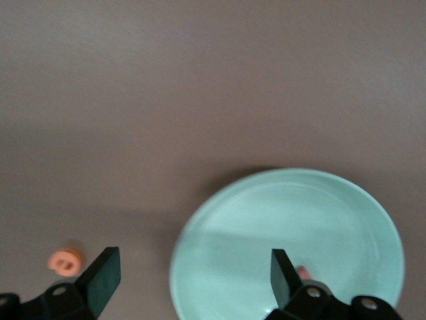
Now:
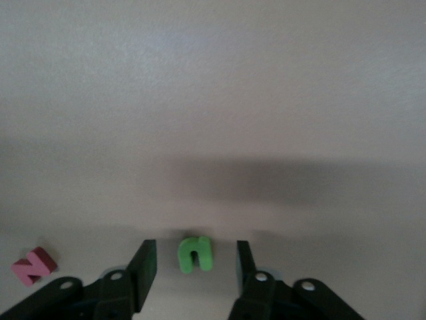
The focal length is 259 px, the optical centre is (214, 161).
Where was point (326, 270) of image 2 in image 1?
[57, 197]
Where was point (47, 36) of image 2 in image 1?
out of view
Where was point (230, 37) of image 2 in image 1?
out of view
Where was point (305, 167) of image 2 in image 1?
[27, 104]
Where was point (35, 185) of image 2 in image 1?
out of view
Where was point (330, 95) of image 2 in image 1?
[40, 41]
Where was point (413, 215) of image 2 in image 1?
[124, 152]
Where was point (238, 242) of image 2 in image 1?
on the gripper
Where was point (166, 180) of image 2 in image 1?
out of view
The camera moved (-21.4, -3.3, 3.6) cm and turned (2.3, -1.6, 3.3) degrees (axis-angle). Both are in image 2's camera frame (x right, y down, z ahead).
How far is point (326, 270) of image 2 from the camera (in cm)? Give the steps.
In image 1: (57, 197)
Lens distortion: small
With the camera's turn undone = (57, 197) rotated by (-2.3, 1.6, -3.3) degrees = (68, 216)
Shift in x = 68 - 326 = -258 px
Pixels from centre = 68 - 214 = -146 px
Depth = (focal length * move right - pixels from centre * move ahead) / shift = (259 * (-21.4) - (-146) * 3.6) / (-258) = (-5542.6 - (-525.6)) / (-258) = -5017 / (-258) = 19.4 cm
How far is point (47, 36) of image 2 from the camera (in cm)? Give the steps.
In image 1: out of view, so can't triangulate
Depth by eye ≈ 16.8 cm
